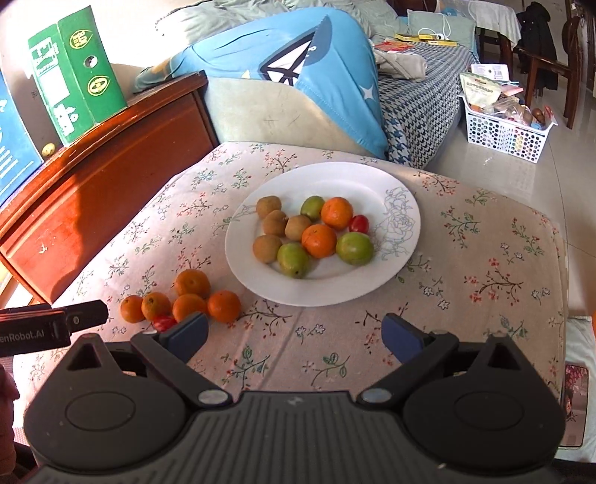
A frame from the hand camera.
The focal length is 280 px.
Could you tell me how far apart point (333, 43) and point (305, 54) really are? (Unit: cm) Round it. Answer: Roughly 4 centimetres
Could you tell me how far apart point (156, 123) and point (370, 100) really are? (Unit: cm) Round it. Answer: Roughly 34 centimetres
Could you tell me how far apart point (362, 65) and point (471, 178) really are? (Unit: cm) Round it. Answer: Roughly 77 centimetres
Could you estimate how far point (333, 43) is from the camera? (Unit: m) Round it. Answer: Roughly 0.26 metres
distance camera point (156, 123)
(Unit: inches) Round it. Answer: Roughly 15 inches
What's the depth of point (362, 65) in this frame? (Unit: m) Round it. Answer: Roughly 0.28 metres
